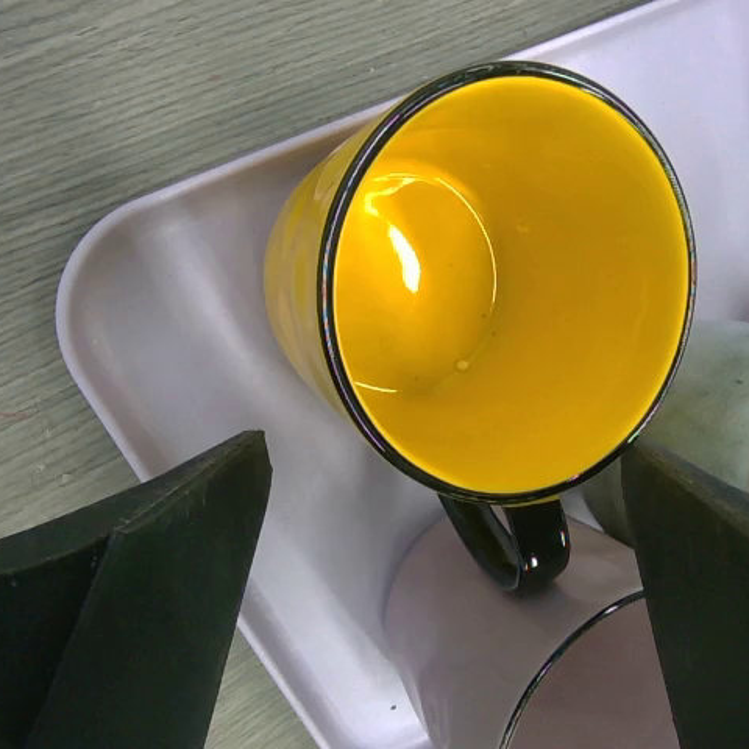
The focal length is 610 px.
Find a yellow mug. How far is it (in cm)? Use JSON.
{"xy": [481, 266], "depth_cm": 19.9}
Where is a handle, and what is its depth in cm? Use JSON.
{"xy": [523, 554], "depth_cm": 14.5}
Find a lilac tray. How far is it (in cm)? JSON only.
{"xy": [173, 358], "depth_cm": 17.2}
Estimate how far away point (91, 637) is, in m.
0.07
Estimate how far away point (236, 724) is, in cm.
20.0
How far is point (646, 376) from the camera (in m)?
0.14
